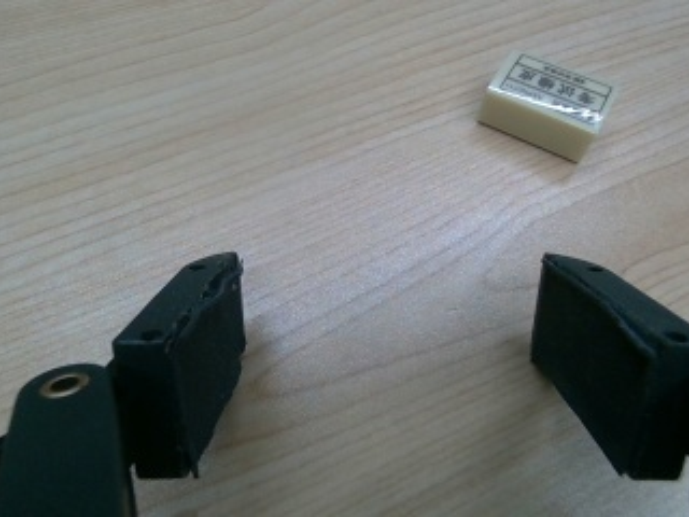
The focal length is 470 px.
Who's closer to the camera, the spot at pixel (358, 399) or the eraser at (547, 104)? spot at pixel (358, 399)
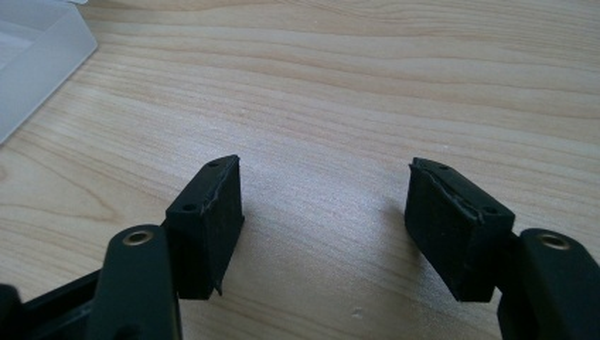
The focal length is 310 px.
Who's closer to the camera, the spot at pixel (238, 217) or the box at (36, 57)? spot at pixel (238, 217)
